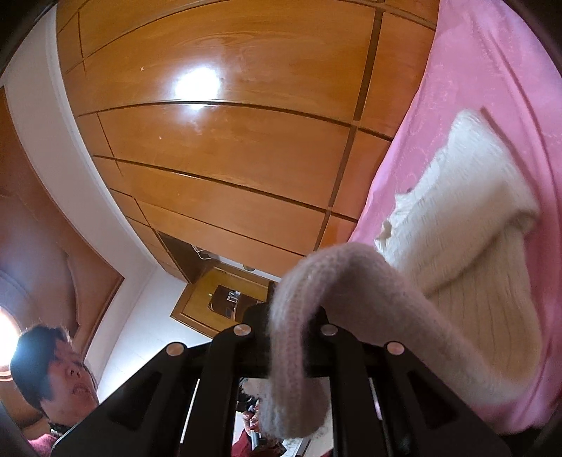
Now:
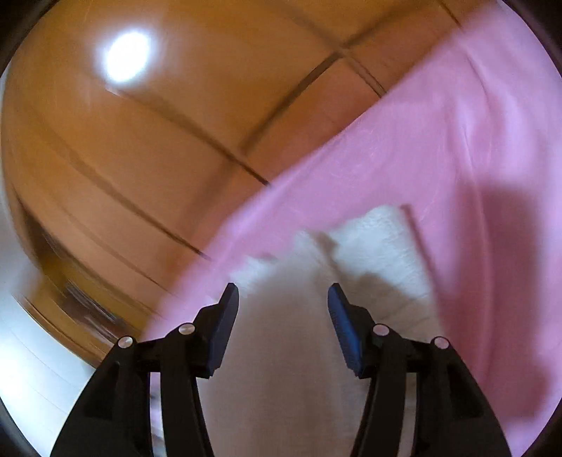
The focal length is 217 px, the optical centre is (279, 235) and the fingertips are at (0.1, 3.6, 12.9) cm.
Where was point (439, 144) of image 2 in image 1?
[483, 55]
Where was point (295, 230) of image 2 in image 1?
[422, 161]
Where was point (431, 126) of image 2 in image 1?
[473, 42]
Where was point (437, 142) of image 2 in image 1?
[481, 54]
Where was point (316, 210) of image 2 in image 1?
[431, 140]
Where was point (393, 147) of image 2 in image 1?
[460, 70]
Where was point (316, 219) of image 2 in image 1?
[433, 146]
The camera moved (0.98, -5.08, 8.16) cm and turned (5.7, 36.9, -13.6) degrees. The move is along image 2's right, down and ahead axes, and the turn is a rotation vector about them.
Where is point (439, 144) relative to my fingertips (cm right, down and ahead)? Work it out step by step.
In image 1: (483, 55)
Lens distortion: too large to triangulate
Depth by eye ≈ 16.2 cm
Right of the camera ≈ 16.5 cm
Down from the camera ≈ -9.3 cm
From the fingertips = (right, down, depth) − fingertips = (16.5, -9.3, 16.2) − (0.1, 3.6, 12.9) = (16.4, -12.9, 3.3) cm
Between the fingers? no
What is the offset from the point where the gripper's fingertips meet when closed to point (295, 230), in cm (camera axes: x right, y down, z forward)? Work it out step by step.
In image 1: (422, 161)
Lens distortion: too large to triangulate
Depth by eye ≈ 33.5 cm
Right of the camera = (x − centre x) × depth ÷ focal length = (295 − 279) × 33.5 ÷ 217 = 2.5 cm
Down from the camera = (y − centre y) × depth ÷ focal length = (230 − 235) × 33.5 ÷ 217 = -0.8 cm
From the fingertips = (right, down, depth) − fingertips = (2.5, -0.8, 33.5) − (0.1, 3.6, 12.9) = (2.4, -4.4, 20.6) cm
Between the fingers? no
